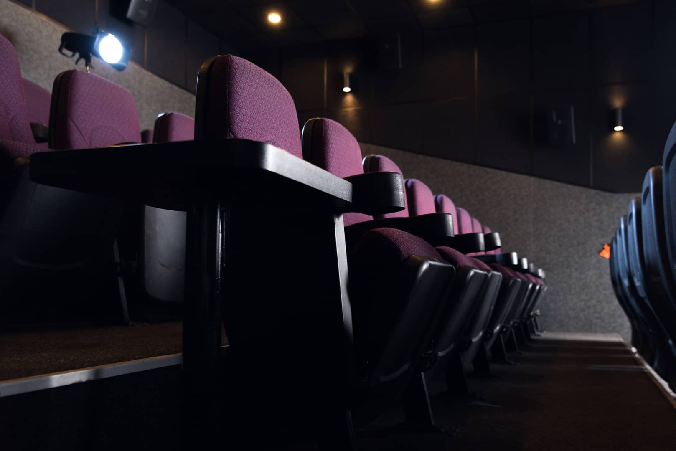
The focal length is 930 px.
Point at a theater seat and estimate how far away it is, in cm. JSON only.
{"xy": [307, 274], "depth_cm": 224.2}
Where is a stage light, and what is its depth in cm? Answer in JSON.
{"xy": [95, 49], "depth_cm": 498.1}
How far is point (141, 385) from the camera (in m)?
2.163
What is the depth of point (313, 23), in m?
6.715
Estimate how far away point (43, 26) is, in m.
4.932
